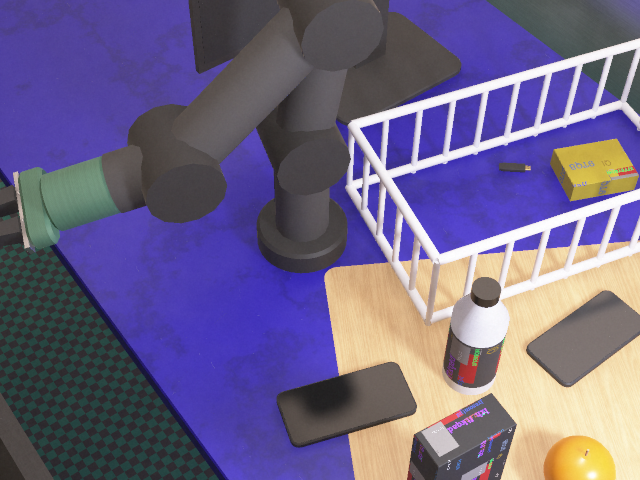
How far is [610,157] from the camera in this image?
135.8cm

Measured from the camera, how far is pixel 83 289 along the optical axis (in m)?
1.268

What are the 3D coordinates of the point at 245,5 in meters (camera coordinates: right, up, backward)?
(-0.091, 0.286, -1.263)

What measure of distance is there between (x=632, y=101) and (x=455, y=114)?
0.316 meters

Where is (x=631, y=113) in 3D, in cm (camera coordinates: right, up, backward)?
(43.1, 17.5, -143.6)

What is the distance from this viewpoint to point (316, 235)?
1251 mm

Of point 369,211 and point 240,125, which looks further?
point 369,211

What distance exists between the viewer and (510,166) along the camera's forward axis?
1378 mm

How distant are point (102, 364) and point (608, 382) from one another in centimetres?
136.7

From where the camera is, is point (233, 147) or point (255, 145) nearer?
point (233, 147)

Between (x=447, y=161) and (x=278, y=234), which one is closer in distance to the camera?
(x=278, y=234)

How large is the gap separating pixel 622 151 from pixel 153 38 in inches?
27.55

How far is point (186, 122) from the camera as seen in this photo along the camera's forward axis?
1055 mm

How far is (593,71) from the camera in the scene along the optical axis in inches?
63.82

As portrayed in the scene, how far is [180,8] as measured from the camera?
5.256 feet

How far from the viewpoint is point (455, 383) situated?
114.9cm

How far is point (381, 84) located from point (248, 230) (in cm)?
32.1

